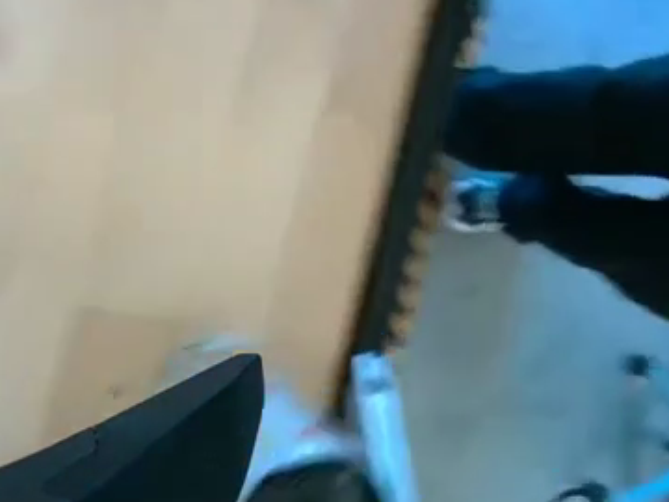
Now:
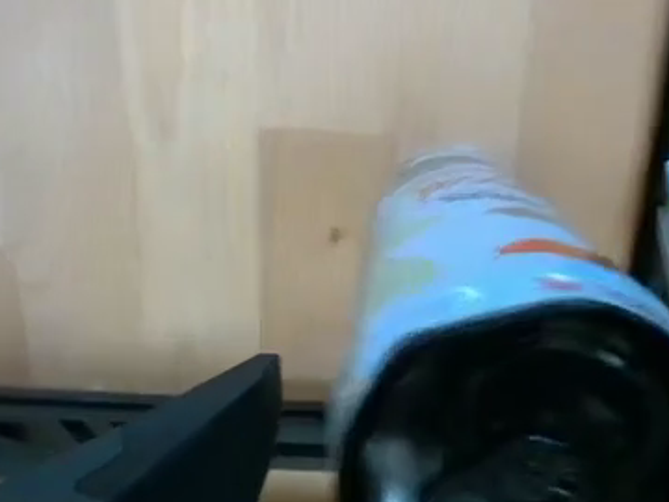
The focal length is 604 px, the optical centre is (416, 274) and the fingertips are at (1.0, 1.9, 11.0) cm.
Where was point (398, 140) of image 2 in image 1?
[180, 324]
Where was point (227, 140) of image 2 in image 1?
[48, 312]
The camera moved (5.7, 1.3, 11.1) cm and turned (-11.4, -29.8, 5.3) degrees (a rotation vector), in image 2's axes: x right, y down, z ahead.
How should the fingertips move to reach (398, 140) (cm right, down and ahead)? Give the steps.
In image 1: (180, 324)
Lens distortion: small
With the camera's turn undone = (180, 324) rotated by (11.4, 29.8, -5.3) degrees = (506, 207)
Disparity in x = 506 - 398 = 108 px
Pixels from centre = 506 - 416 = 90 px
Depth = (focal length * move right - pixels from centre * move ahead) / disparity = (604 * 5.7 - 90 * 11.1) / 108 = (3442.8 - 999) / 108 = 2443.8 / 108 = 22.6 cm
Right of the camera = (x - centre x) * depth / focal length = (398 - 416) * 22.6 / 604 = -0.7 cm
Down from the camera = (y - centre y) * depth / focal length = (140 - 274) * 22.6 / 604 = -5.0 cm
Offset = (right, down, depth) - fingertips = (-0.7, -5.0, 22.6) - (1.0, 1.9, 11.0) = (-1.7, -6.9, 11.6) cm
Is that point where the fingertips would close? no
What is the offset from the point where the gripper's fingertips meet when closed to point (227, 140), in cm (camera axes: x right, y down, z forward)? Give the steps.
In image 1: (48, 312)
Lens distortion: small
With the camera's turn undone = (48, 312) rotated by (11.4, 29.8, -5.3) degrees = (398, 208)
Disparity in x = 398 - 227 = 171 px
Pixels from centre = 398 - 416 = -18 px
Depth = (focal length * move right - pixels from centre * move ahead) / disparity = (604 * 5.7 - (-18) * 11.1) / 171 = (3442.8 - (-199.8)) / 171 = 3642.6 / 171 = 21.3 cm
Right of the camera = (x - centre x) * depth / focal length = (227 - 416) * 21.3 / 604 = -6.7 cm
Down from the camera = (y - centre y) * depth / focal length = (140 - 274) * 21.3 / 604 = -4.7 cm
Offset = (right, down, depth) - fingertips = (-6.7, -4.7, 21.3) - (1.0, 1.9, 11.0) = (-7.7, -6.6, 10.3) cm
Is that point where the fingertips would close? no
